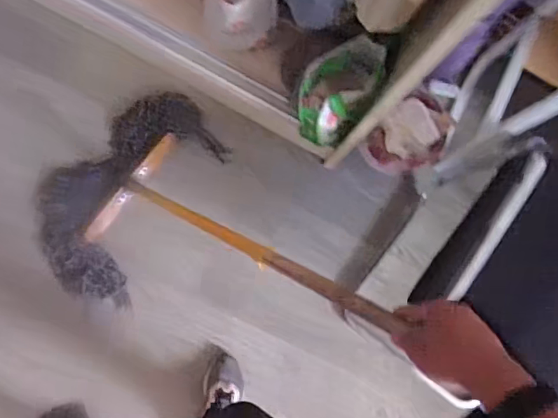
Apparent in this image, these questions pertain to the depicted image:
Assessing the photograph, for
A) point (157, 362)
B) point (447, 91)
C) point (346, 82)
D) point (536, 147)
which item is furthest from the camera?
point (447, 91)

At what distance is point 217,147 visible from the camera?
1.54m

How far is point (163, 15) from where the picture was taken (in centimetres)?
162.2

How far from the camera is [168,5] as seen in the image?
1.60 meters

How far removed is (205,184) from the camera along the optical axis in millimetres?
1545

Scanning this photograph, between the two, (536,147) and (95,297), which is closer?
(536,147)

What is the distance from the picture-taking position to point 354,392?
1.52 metres

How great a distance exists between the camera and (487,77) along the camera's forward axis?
1672 mm

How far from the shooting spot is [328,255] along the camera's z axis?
150.8 cm

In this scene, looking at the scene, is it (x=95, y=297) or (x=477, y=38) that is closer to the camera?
(x=95, y=297)

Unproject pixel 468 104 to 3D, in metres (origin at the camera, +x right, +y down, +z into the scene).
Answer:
(0.630, -0.339, 1.728)

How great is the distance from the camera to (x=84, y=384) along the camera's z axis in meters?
1.41

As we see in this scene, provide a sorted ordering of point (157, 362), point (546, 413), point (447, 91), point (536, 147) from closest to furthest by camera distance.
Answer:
point (546, 413) → point (536, 147) → point (157, 362) → point (447, 91)

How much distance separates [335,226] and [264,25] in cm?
57.7

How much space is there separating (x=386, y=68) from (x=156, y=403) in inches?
43.21

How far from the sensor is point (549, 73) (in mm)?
1577

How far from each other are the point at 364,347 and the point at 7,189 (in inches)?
45.49

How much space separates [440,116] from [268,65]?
1.658 feet

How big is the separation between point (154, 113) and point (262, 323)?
2.283 ft

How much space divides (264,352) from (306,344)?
13.8 centimetres

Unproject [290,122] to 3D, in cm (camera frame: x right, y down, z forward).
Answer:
(3.4, -24.7, 153.5)

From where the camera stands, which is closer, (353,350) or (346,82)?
(346,82)

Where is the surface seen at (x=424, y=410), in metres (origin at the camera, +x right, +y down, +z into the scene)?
(0.423, 0.586, 1.411)
